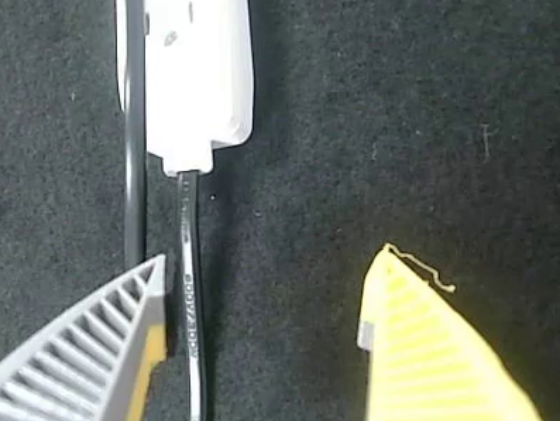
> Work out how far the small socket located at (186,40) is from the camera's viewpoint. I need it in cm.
14.7 centimetres
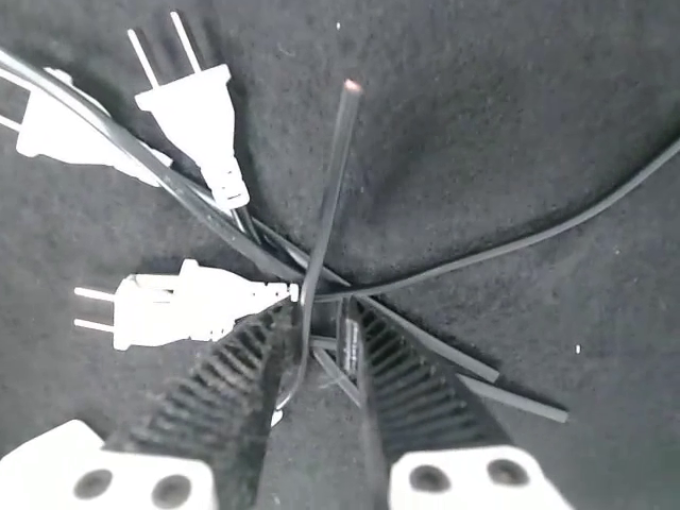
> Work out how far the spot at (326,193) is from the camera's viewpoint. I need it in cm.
14.1 centimetres
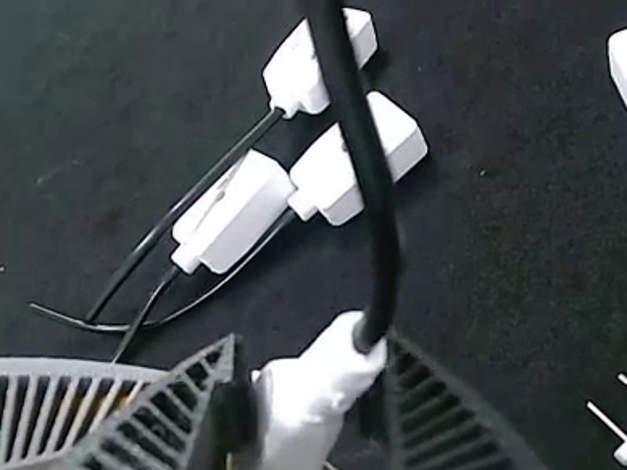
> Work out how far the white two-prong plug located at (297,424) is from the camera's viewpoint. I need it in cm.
11.0 centimetres
